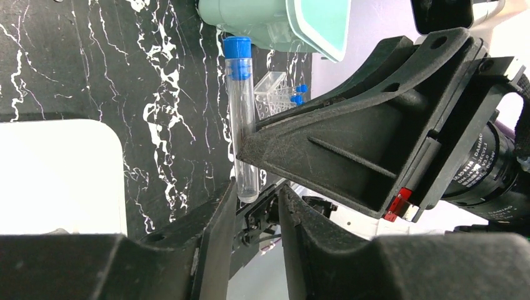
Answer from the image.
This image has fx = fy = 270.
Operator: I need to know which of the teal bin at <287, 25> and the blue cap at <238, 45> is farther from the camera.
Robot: The teal bin
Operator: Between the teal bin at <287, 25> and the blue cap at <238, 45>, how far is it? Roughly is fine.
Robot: 18 centimeters
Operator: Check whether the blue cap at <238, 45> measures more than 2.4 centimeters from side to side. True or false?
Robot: False
